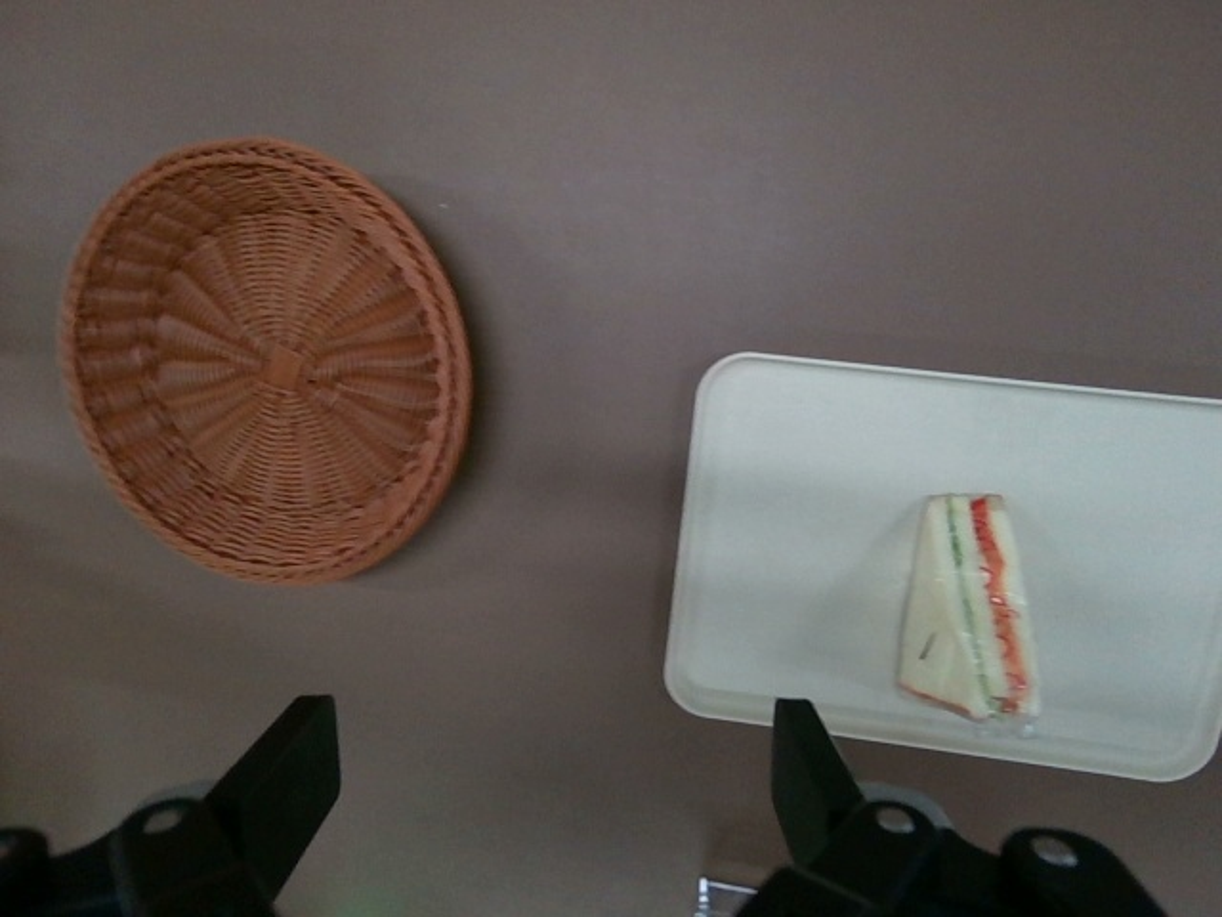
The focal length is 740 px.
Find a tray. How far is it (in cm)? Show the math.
Position in the image: (821, 457)
Edges: (938, 747), (975, 376)
Span in pixels = √((975 - 938)² + (747 - 376)²) = 373 px
Real span ≈ 26.7 cm
Distance = focal length × real span / span in pixels = 740 × 26.7 / 373 = 53.0 cm
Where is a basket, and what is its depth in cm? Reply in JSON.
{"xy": [264, 358], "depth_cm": 52.7}
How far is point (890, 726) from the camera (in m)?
0.536
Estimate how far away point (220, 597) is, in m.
0.587
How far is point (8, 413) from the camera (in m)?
0.579
